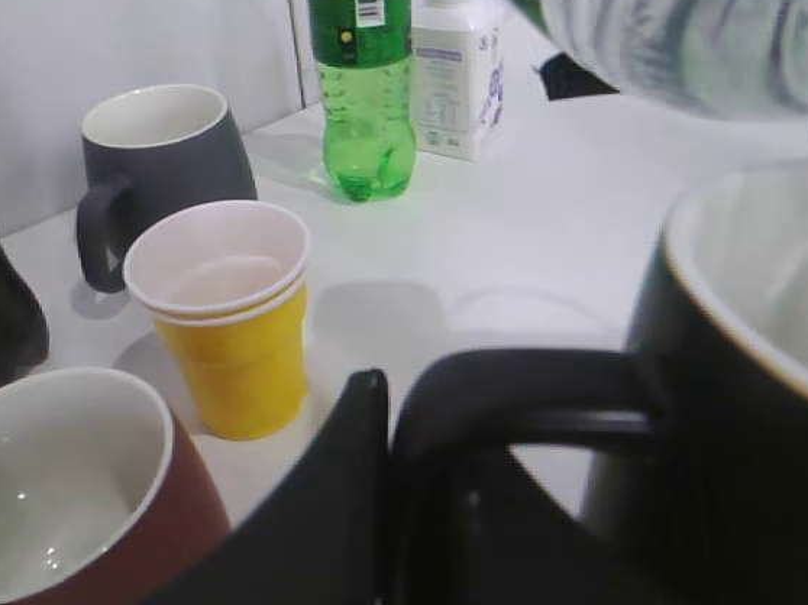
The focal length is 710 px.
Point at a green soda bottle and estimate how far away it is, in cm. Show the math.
Position in the image: (359, 49)
Endpoints: (315, 57), (412, 54)
Size in pixels = sqrt((412 - 315)**2 + (57 - 54)**2) = 97 px
Real size ~ 6.1 cm
Depth = focal length * real size / size in pixels = 710 * 6.1 / 97 = 44.6 cm
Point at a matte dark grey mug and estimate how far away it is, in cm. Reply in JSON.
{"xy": [155, 171], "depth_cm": 37.1}
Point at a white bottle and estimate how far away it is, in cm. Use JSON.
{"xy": [455, 61], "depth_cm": 50.5}
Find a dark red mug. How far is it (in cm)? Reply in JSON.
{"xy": [54, 505], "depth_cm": 24.7}
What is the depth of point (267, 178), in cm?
52.6
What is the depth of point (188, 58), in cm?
52.9
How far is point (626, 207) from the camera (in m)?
0.463
